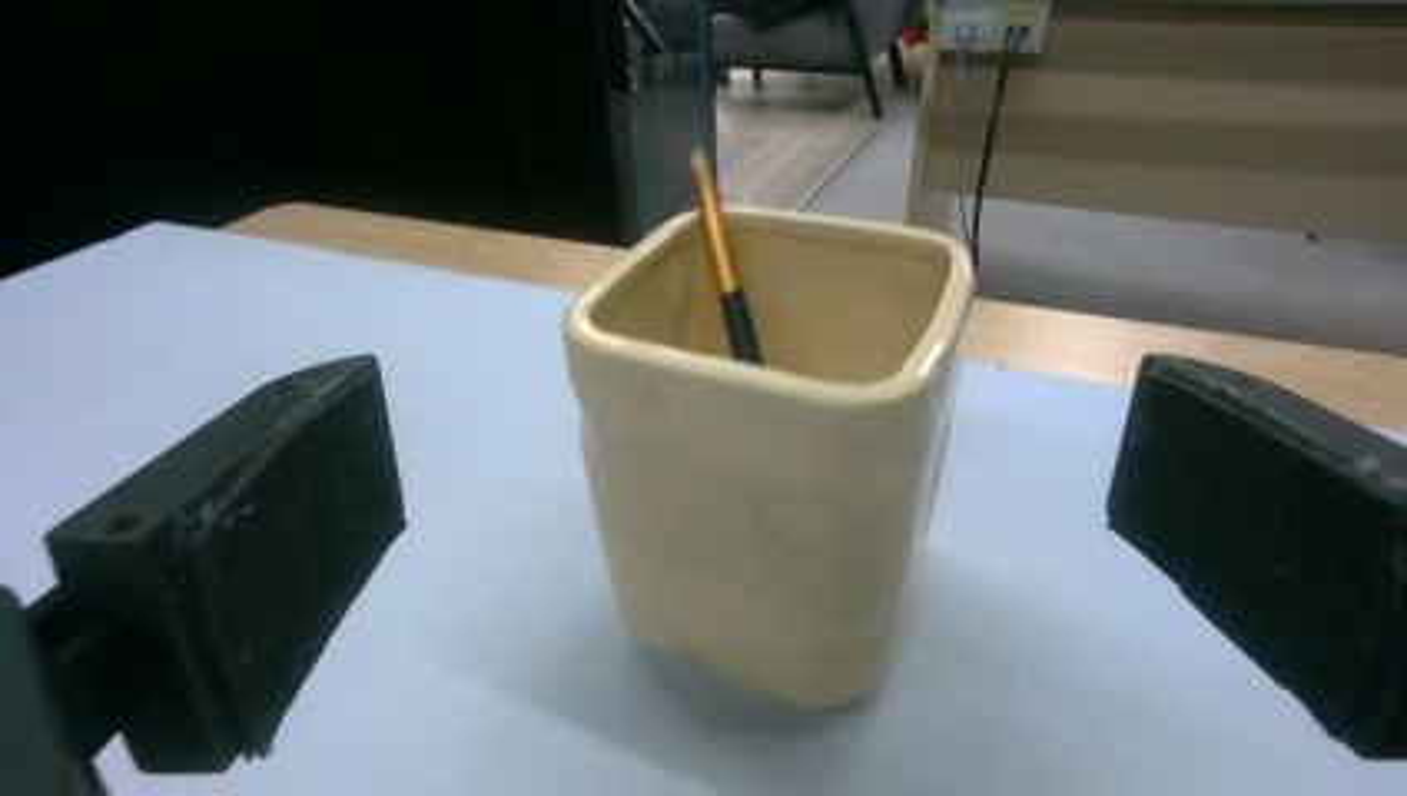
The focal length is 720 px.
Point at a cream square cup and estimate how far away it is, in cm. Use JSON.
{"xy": [764, 465], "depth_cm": 14.7}
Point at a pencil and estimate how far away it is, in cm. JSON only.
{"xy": [725, 273], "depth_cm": 20.1}
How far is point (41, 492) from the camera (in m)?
0.299
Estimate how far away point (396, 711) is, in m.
0.208
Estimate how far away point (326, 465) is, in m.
0.075
